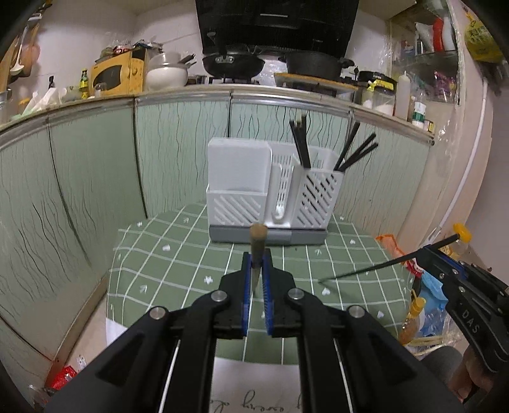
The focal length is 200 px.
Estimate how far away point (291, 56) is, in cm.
72.9
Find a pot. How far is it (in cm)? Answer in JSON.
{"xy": [320, 65], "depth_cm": 68.0}
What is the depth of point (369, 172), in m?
0.681
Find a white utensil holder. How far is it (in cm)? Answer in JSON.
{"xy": [296, 198], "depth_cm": 34.1}
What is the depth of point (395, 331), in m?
0.208
